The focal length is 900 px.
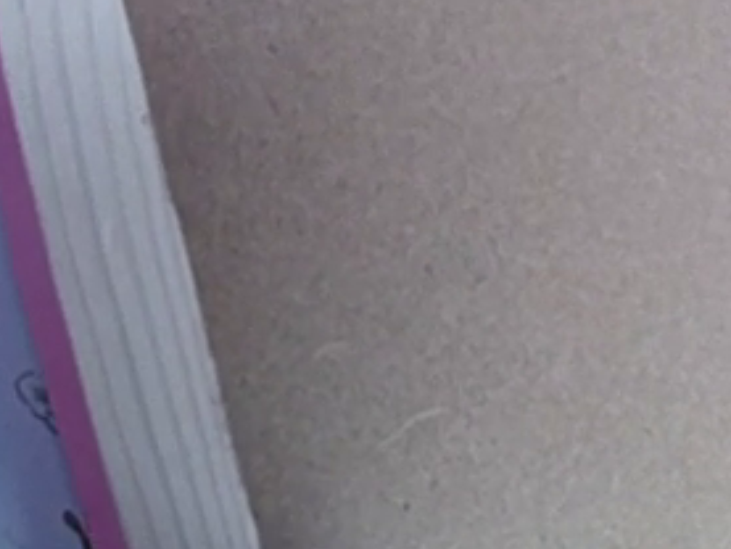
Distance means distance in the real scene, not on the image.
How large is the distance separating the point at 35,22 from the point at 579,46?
0.303ft

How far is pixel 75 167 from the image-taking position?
0.321 feet

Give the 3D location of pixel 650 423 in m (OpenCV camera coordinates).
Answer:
(0.051, 0.025, 0.153)

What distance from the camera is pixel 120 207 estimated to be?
0.101 metres

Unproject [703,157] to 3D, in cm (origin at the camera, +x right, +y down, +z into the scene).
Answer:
(6.6, -2.2, 16.7)

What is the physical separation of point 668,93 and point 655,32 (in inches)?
0.46

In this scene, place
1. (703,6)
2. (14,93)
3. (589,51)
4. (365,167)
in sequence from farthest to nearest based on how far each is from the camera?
(703,6), (589,51), (365,167), (14,93)

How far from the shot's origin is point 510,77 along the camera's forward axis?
0.140m

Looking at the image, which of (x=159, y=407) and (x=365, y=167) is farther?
(x=365, y=167)

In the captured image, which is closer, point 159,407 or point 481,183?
point 159,407

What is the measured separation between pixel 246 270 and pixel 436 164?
35 millimetres

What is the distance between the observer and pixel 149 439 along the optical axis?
10.1cm

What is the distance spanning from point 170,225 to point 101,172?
1.1 centimetres

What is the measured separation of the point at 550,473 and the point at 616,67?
7.1cm

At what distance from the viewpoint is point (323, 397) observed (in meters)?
0.117

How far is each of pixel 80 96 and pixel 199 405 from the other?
3.9 centimetres

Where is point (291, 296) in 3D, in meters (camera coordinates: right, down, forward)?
(-0.010, 0.003, 0.115)

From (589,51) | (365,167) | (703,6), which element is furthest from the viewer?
(703,6)

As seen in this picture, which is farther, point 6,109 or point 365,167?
point 365,167

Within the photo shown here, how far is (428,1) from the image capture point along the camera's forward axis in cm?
13.2

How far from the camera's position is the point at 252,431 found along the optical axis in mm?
110

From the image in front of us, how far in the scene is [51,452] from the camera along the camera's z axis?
0.101 meters

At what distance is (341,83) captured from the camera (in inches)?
4.82
